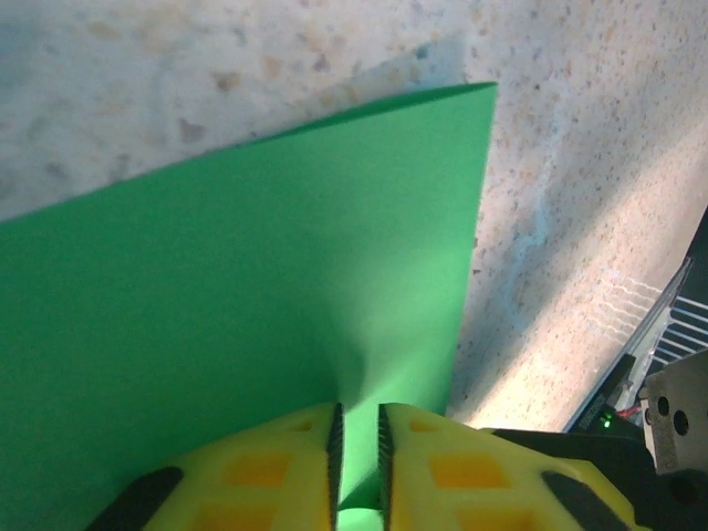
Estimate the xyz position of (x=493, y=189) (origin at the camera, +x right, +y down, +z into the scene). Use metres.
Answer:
(0.035, -0.019, 0.108)

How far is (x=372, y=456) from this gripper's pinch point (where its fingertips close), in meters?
0.025

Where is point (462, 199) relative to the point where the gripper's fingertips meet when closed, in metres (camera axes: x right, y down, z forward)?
(0.023, -0.049, 0.003)

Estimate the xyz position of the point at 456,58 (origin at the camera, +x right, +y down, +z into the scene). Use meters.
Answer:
(0.019, -0.038, 0.079)

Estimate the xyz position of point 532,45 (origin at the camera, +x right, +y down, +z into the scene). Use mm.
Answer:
(40, -49, 96)

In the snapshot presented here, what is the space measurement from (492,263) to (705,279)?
599 mm

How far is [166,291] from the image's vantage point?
53 millimetres

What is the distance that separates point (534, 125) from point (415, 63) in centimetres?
5.3

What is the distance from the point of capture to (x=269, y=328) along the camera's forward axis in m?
0.068

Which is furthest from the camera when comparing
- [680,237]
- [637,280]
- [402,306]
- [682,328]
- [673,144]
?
[682,328]

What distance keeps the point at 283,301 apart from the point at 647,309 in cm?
47.4

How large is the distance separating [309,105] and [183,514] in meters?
0.056

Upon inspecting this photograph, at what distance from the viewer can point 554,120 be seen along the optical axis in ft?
0.386

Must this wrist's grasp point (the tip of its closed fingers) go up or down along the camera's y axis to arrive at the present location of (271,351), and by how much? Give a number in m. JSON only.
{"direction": "up", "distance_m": 0.020}

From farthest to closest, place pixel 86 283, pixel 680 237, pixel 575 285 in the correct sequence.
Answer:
pixel 680 237 > pixel 575 285 > pixel 86 283

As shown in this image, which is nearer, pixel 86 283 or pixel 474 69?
pixel 86 283

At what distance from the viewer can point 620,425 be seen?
1.217ft

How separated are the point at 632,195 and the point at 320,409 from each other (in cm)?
20.3

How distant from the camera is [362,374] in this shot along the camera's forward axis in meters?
0.093

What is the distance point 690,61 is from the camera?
0.640 ft

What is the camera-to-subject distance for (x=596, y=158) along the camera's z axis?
0.154 m

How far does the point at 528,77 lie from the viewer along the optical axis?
0.099 m

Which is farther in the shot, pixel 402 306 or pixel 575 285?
pixel 575 285

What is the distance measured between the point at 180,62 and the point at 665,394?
15.4 cm

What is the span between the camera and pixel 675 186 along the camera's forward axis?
0.285 meters

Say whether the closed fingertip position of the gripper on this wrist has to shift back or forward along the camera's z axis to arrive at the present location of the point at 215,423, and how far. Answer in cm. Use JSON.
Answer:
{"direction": "back", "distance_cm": 2.5}

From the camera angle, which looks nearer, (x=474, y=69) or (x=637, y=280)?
(x=474, y=69)
